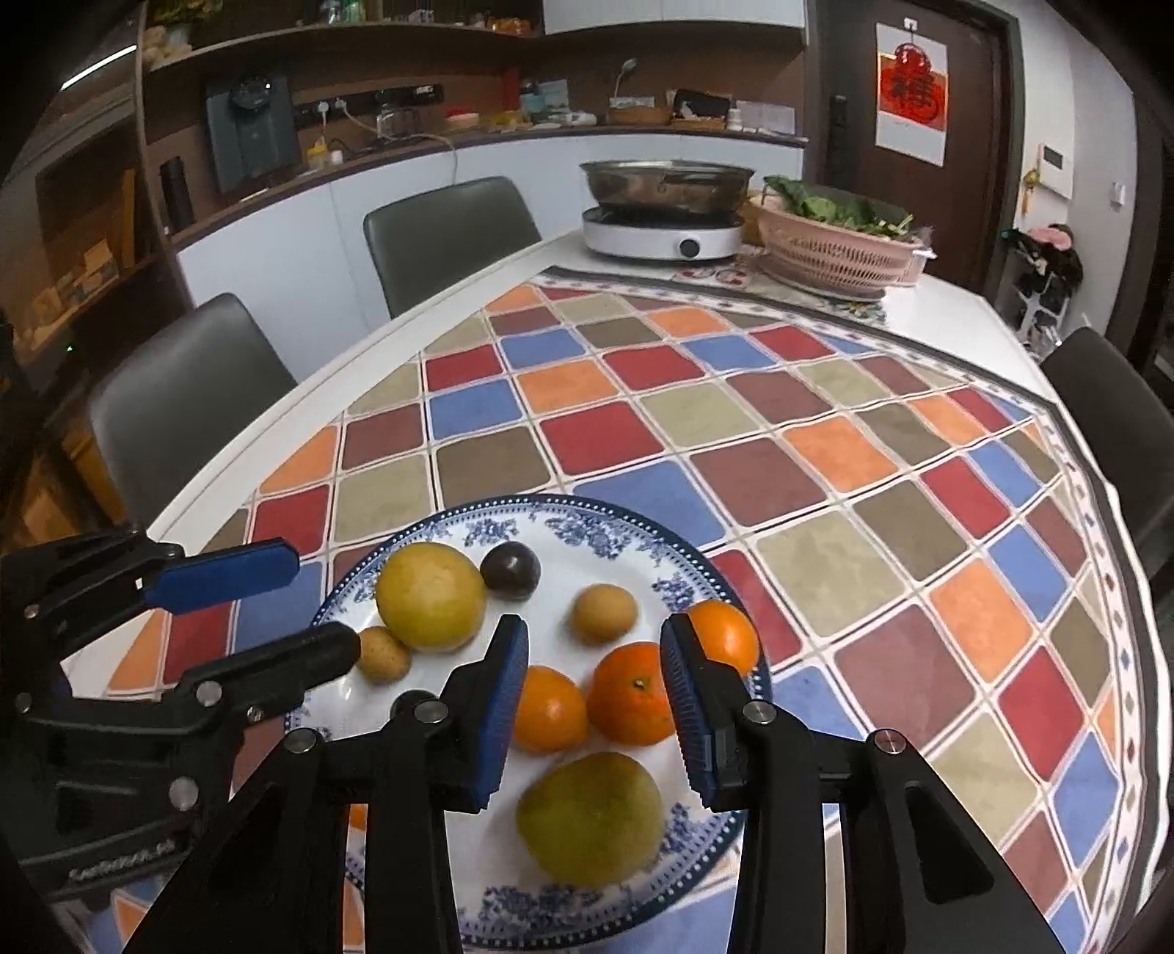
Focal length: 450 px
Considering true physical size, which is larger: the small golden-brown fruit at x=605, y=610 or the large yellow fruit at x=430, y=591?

The large yellow fruit.

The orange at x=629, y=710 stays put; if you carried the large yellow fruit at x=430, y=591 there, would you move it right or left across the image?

Right.

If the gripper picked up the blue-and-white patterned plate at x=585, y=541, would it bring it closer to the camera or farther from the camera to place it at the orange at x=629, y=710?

Closer.

